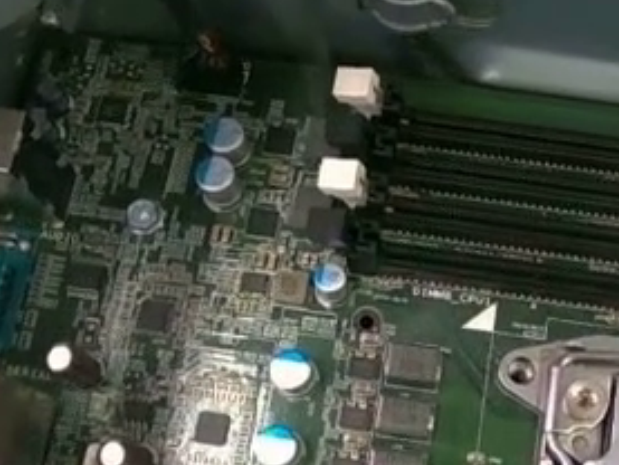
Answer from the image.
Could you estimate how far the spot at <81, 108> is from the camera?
20.4 cm
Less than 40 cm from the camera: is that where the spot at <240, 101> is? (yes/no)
Yes
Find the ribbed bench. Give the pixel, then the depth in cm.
Ribbed bench not visible
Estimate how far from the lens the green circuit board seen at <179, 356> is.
18.2 cm
